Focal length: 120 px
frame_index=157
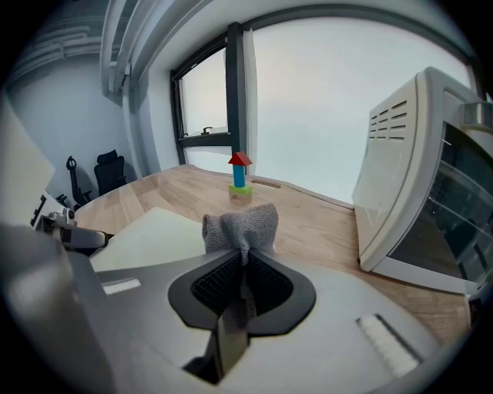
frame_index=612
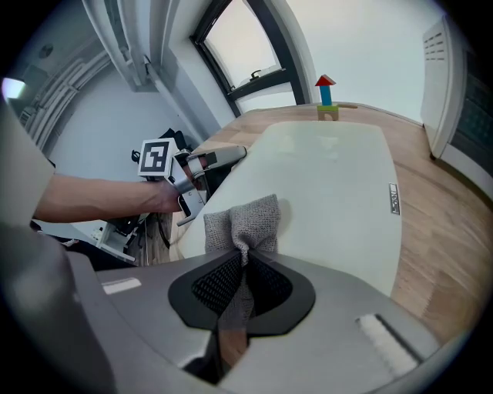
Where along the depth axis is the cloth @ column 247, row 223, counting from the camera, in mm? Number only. 106
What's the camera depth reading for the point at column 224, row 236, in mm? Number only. 110
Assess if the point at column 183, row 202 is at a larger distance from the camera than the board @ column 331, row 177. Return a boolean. true
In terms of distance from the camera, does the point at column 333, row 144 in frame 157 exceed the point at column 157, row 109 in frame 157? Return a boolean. false
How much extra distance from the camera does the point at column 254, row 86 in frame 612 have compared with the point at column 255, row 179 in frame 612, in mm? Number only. 658
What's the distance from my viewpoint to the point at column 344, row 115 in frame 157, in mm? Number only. 415
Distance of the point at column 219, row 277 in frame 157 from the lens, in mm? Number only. 73
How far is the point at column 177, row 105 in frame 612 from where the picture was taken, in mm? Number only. 1305
